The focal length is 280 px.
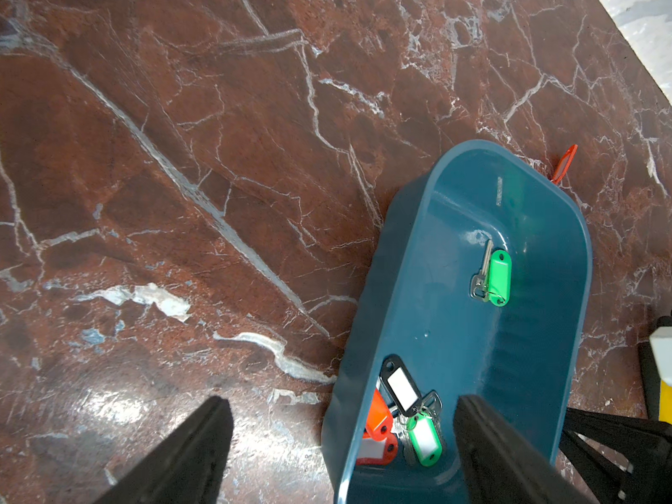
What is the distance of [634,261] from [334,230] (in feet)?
1.36

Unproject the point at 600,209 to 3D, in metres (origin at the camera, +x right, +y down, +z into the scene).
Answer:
(0.314, -0.047, 0.327)

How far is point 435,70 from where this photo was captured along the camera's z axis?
0.24 metres

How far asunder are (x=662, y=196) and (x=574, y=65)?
0.23 m

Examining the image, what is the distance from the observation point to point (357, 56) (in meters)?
0.21

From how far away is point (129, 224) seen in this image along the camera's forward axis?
0.539ft

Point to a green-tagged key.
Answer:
(495, 276)

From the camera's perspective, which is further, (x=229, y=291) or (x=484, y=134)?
(x=484, y=134)

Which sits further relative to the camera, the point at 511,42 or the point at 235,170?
the point at 511,42

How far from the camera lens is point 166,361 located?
0.560 feet

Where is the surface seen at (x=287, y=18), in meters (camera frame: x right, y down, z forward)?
(-0.033, -0.151, 0.196)

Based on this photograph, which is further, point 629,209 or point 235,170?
point 629,209

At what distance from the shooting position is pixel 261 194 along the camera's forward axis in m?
0.19

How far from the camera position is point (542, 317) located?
229 mm

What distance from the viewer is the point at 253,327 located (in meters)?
0.19

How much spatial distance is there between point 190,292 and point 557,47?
420 mm

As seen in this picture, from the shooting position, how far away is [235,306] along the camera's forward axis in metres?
0.18
